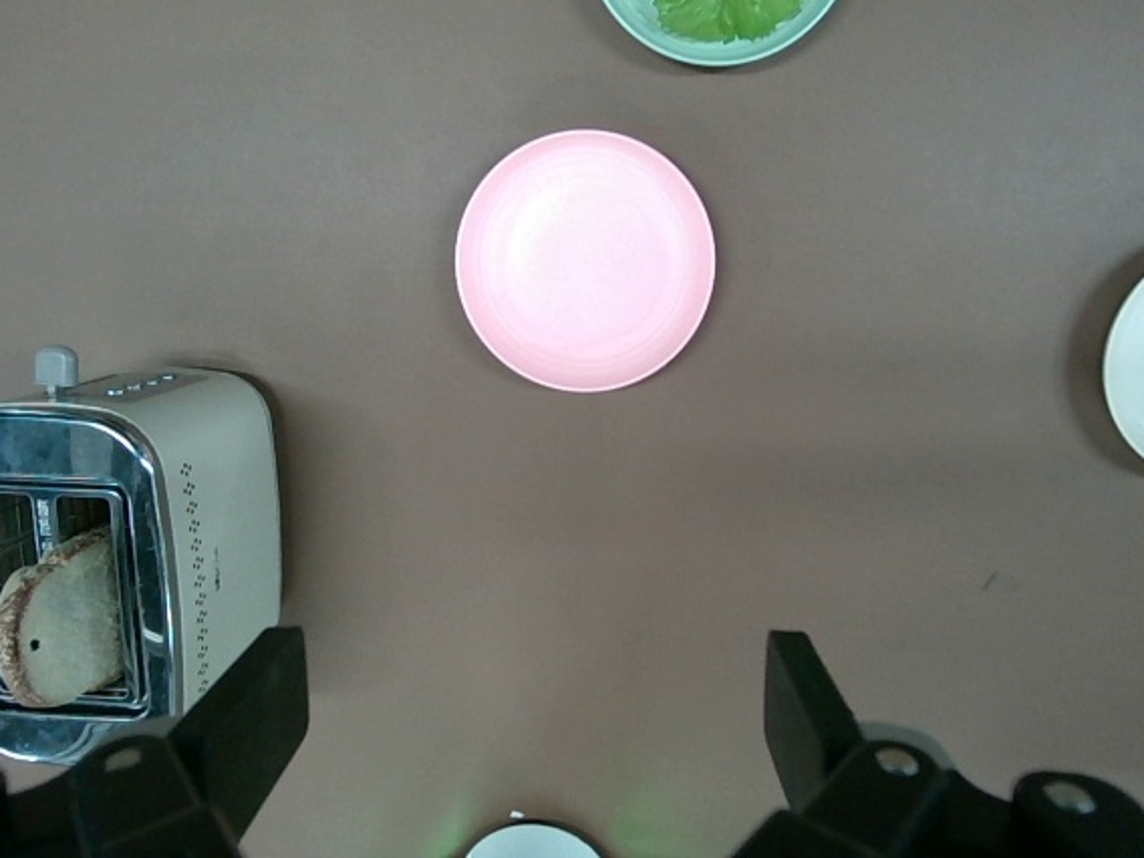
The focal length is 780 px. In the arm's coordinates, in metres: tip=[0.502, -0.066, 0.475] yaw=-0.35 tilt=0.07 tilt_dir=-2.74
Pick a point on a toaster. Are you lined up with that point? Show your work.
Toaster: at (156, 456)
Where the gripper would land: (601, 382)
Gap right in the picture ~ -0.279 m
Gap up in the picture ~ -0.024 m
Picture right, in the arm's axes = (cos(yaw), sin(yaw)) = (cos(-0.35), sin(-0.35)) = (0.939, -0.343)
Picture up, in the arm's axes = (-sin(yaw), cos(yaw)) = (0.343, 0.939)
Move = gap right * picture right + gap up * picture up = -0.279 * (0.939, -0.343) + (-0.024) * (0.343, 0.939) = (-0.270, 0.073) m
Target = tip + move = (0.502, -0.066) + (-0.270, 0.073) = (0.232, 0.007) m
Length of the move = sqrt((-0.270)**2 + 0.073**2) = 0.280 m
Lined up (within 0.02 m)? 0.280 >= 0.02, so no
